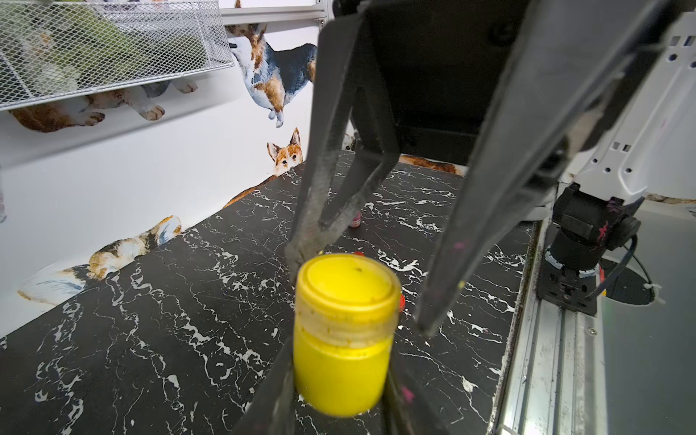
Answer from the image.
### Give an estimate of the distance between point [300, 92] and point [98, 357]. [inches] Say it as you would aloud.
thirty-one inches

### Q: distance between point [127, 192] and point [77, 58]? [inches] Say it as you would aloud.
eleven inches

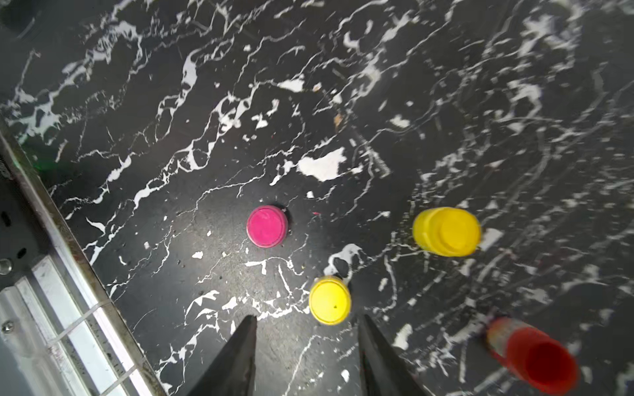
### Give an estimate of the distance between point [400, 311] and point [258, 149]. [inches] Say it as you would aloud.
seven inches

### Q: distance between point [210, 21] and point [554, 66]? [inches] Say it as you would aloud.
twelve inches

